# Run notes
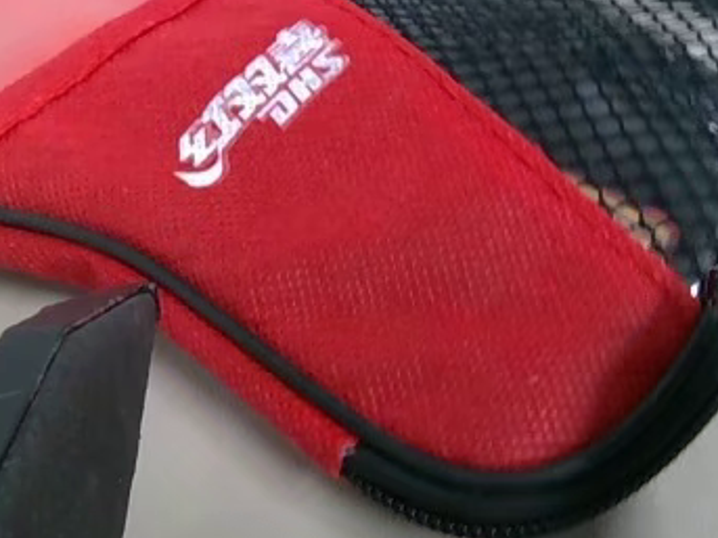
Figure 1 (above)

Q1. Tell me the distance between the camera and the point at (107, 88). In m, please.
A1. 0.13 m.

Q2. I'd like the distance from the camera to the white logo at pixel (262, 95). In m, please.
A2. I'd estimate 0.13 m.

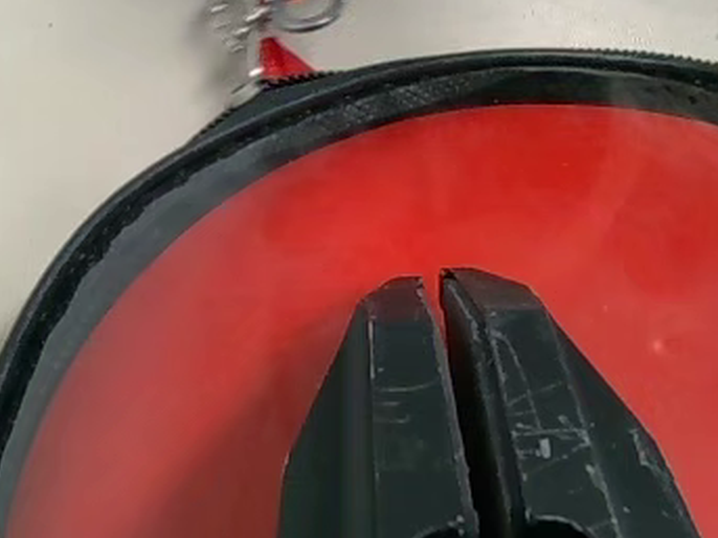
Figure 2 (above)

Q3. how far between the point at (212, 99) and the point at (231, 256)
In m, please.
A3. They're about 0.06 m apart.

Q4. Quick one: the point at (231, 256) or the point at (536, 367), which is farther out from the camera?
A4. The point at (231, 256) lies farther out.

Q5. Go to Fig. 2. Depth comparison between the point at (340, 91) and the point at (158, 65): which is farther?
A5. The point at (158, 65) is the more distant one.

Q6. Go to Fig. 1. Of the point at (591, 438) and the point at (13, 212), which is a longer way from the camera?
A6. I think the point at (13, 212).

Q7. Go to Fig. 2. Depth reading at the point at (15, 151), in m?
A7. Approximately 0.16 m.

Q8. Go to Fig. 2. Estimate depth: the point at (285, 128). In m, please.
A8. 0.13 m.

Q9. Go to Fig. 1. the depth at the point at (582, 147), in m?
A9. Roughly 0.12 m from the viewpoint.

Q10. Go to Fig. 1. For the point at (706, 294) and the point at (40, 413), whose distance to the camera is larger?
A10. The point at (706, 294) is further away.

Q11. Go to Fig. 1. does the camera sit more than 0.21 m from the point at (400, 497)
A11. no

